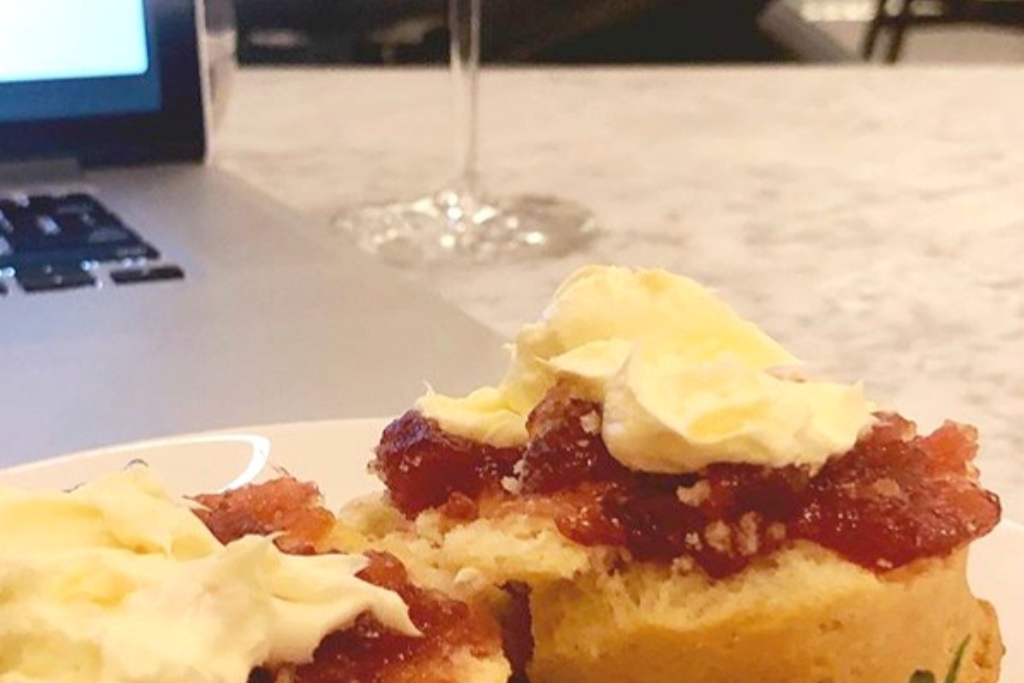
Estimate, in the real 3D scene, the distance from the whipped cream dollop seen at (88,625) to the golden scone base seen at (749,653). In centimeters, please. 7 cm
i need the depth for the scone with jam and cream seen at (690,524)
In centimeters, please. 29 cm
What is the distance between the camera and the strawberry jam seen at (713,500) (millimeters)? 285 mm
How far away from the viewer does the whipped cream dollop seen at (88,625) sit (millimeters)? 255 mm
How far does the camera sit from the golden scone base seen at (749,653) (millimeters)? 280 mm
